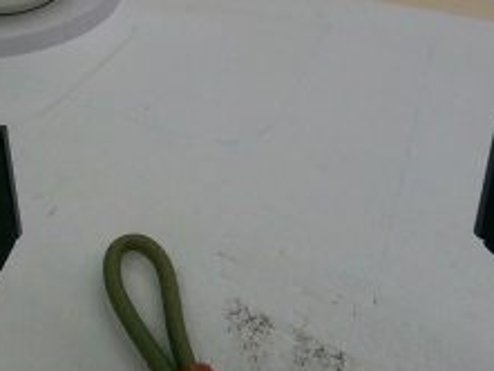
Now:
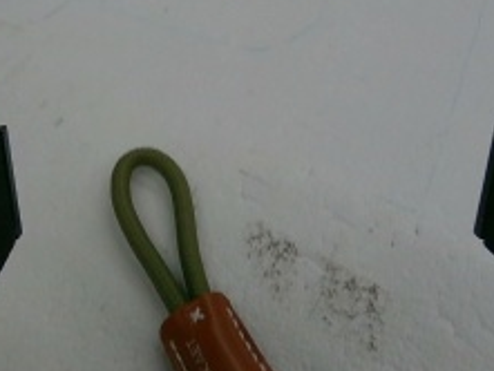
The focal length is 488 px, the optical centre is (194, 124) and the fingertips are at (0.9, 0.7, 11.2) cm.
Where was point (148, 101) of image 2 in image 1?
[134, 191]
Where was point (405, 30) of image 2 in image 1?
[355, 124]
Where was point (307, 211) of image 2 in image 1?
[279, 287]
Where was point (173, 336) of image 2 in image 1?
out of view
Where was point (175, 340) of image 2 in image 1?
out of view
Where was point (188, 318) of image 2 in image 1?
out of view
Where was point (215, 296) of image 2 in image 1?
[201, 367]
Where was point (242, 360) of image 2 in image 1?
out of view
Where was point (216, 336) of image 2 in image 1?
out of view
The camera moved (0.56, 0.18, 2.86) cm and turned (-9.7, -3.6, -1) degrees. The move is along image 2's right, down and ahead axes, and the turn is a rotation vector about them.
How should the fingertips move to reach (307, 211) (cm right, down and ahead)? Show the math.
Match in image 1: (279, 287)
Lens distortion: small
With the camera's turn undone = (279, 287) rotated by (9.7, 3.6, 1) degrees = (305, 202)
Disparity in y = 202 − 211 = -9 px, too small to triangulate
Estimated depth ≈ 17.8 cm
Right of the camera = (x − centre x) × depth / focal length = (307 − 194) × 17.8 / 488 = 4.1 cm
Down from the camera = (y − centre y) × depth / focal length = (211 − 124) × 17.8 / 488 = 3.2 cm
From the fingertips = (right, down, depth) − fingertips = (4.1, 3.2, 17.8) − (0.9, 0.7, 11.2) = (3.2, 2.5, 6.6) cm
Between the fingers? no
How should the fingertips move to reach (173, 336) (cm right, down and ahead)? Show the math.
Match in image 1: out of view, so can't triangulate
Estimated depth ≈ 14.4 cm
Right of the camera = (x − centre x) × depth / focal length = (173 − 194) × 14.4 / 488 = -0.6 cm
Down from the camera = (y − centre y) × depth / focal length = (336 − 124) × 14.4 / 488 = 6.3 cm
From the fingertips = (right, down, depth) − fingertips = (-0.6, 6.3, 14.4) − (0.9, 0.7, 11.2) = (-1.5, 5.6, 3.2) cm
Between the fingers? no
